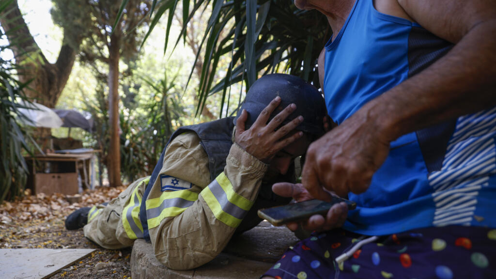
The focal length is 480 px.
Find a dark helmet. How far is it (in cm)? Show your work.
Position in the image: (288, 97)
Edge pixels: (246, 93), (326, 110)
Apparent size = sqrt((326 - 246)**2 + (110 - 93)**2) = 82 px
Physical size ~ 25.0 cm
Distance = focal length * physical size / apparent size = 480 * 25.0 / 82 = 146.3 cm
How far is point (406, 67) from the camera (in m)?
1.066
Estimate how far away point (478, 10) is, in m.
0.924
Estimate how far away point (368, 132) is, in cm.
90.4
